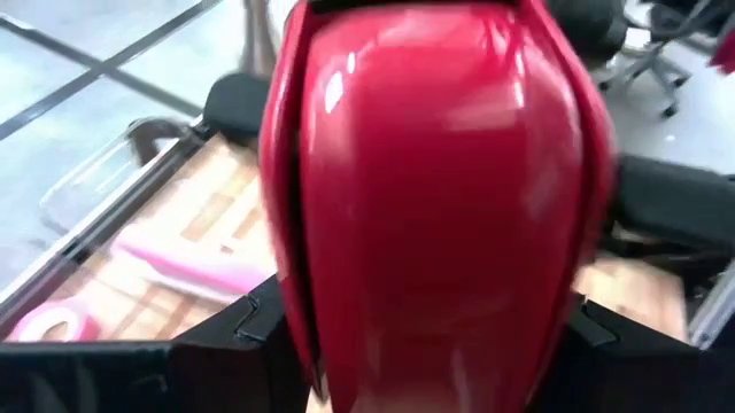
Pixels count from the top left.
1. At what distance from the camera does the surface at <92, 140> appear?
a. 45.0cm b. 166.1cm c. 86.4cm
b
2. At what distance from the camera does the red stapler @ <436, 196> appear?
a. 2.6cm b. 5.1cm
b
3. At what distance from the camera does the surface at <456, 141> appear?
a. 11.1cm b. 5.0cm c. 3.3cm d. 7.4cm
b
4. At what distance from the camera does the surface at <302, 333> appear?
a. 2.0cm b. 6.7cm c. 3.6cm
b
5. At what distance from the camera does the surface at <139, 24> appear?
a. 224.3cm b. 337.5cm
a
